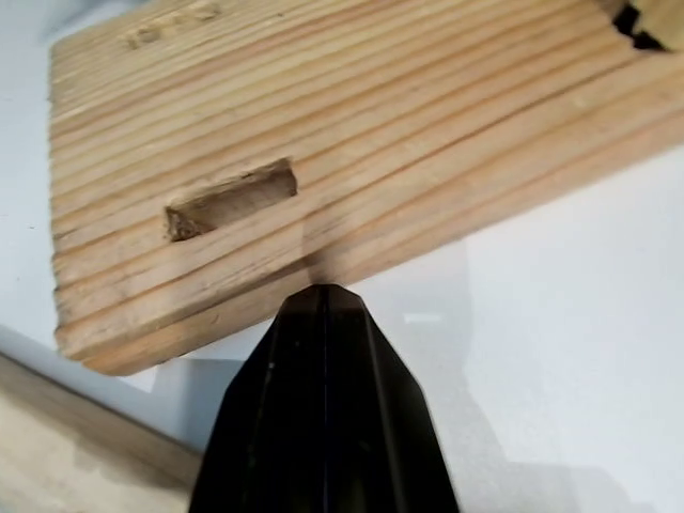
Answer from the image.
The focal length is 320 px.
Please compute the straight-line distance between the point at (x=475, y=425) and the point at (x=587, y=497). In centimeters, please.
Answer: 3.0 cm
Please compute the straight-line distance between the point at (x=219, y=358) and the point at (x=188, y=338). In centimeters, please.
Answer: 1.3 cm
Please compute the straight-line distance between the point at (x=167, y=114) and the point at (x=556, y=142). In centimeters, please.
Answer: 11.8 cm
